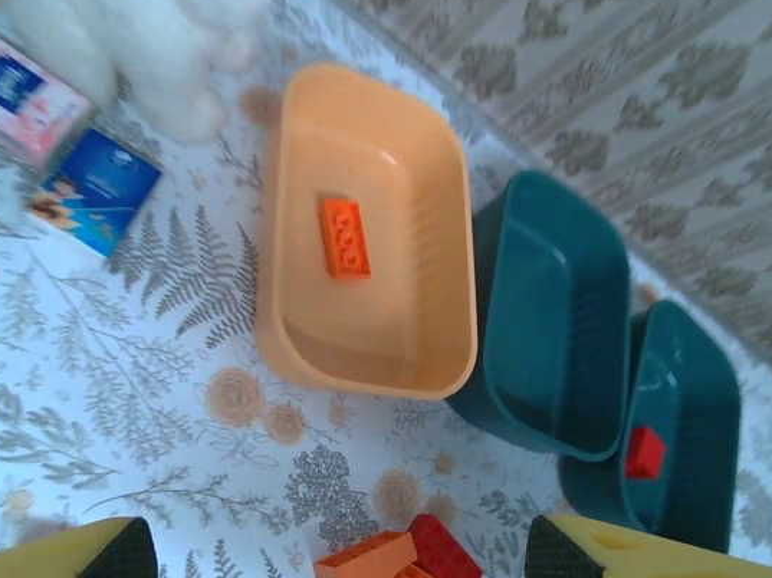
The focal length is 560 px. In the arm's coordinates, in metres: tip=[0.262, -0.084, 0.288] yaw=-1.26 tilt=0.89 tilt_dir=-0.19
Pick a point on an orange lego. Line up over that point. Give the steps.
Orange lego: pixel (358, 572)
Spot straight below the gripper: (97, 520)
Error right in the image: about 0.158 m
Error up in the image: about -0.035 m
Image right, in the arm's axes = (cos(yaw), sin(yaw)) = (cos(-1.26), sin(-1.26)) = (0.306, -0.952)
Image up, in the arm's axes = (-sin(yaw), cos(yaw)) = (0.952, 0.306)
Move = error right * image right + error up * image up = 0.158 * (0.306, -0.952) + (-0.035) * (0.952, 0.306) = (0.015, -0.161) m
New position = tip + move = (0.262, -0.084) + (0.015, -0.161) = (0.277, -0.245) m
Length of the move = sqrt(0.015^2 + (-0.161)^2) = 0.162 m
Already lined up (within 0.02 m)? 0.162 >= 0.02, so no
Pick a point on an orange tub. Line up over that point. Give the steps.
Orange tub: pixel (393, 332)
Spot straight below the gripper: (97, 520)
Error right in the image: about 0.210 m
Error up in the image: about 0.141 m
Image right, in the arm's axes = (cos(yaw), sin(yaw)) = (cos(-1.26), sin(-1.26)) = (0.306, -0.952)
Image up, in the arm's axes = (-sin(yaw), cos(yaw)) = (0.952, 0.306)
Move = error right * image right + error up * image up = 0.210 * (0.306, -0.952) + 0.141 * (0.952, 0.306) = (0.198, -0.157) m
New position = tip + move = (0.262, -0.084) + (0.198, -0.157) = (0.460, -0.241) m
Length of the move = sqrt(0.198^2 + (-0.157)^2) = 0.253 m
Already lined up (within 0.02 m)? 0.253 >= 0.02, so no
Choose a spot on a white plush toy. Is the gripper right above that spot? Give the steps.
White plush toy: pixel (160, 38)
Spot straight below the gripper: (97, 520)
Error right in the image: about -0.006 m, after correcting for the viewing angle (in raw pixels, the point is right of the landing spot)
Error up in the image: about 0.268 m
Image right, in the arm's axes = (cos(yaw), sin(yaw)) = (cos(-1.26), sin(-1.26)) = (0.306, -0.952)
Image up, in the arm's axes = (-sin(yaw), cos(yaw)) = (0.952, 0.306)
Move = error right * image right + error up * image up = -0.006 * (0.306, -0.952) + 0.268 * (0.952, 0.306) = (0.253, 0.088) m
New position = tip + move = (0.262, -0.084) + (0.253, 0.088) = (0.515, 0.004) m
Length of the move = sqrt(0.253^2 + 0.088^2) = 0.268 m
Lined up (within 0.02 m)? 0.268 >= 0.02, so no
